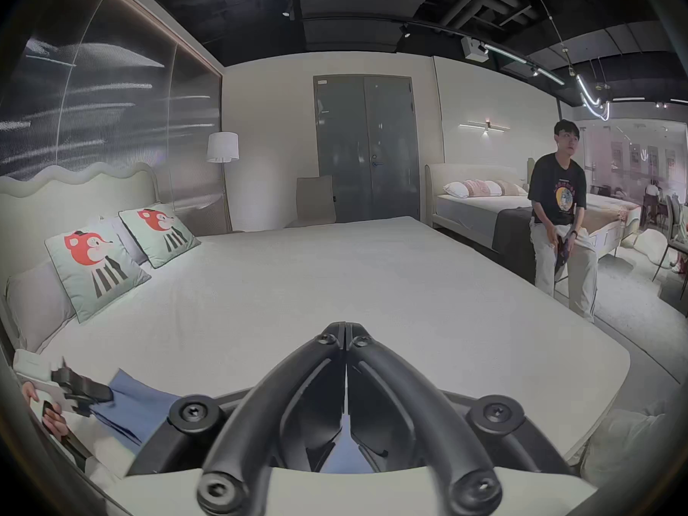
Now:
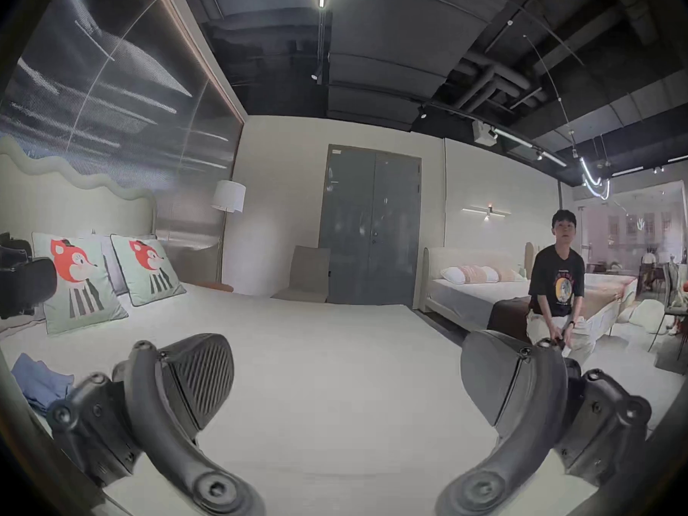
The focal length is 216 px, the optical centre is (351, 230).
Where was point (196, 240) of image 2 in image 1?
[200, 201]
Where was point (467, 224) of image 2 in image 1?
[466, 140]
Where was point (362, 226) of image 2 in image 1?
[361, 155]
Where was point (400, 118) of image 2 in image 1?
[383, 40]
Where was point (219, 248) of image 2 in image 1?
[224, 200]
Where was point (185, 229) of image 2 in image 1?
[187, 191]
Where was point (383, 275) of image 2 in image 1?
[387, 196]
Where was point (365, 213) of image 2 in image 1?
[361, 138]
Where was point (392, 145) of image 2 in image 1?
[379, 67]
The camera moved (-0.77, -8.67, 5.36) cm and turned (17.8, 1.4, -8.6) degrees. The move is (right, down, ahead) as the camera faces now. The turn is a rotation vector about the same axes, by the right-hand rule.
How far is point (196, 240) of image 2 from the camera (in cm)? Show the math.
Same point in image 1: (200, 201)
Lens distortion: too large to triangulate
Depth by eye: about 201.1 cm
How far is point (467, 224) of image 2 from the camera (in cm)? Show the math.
Same point in image 1: (466, 140)
Lens distortion: too large to triangulate
Depth by eye: about 320.1 cm
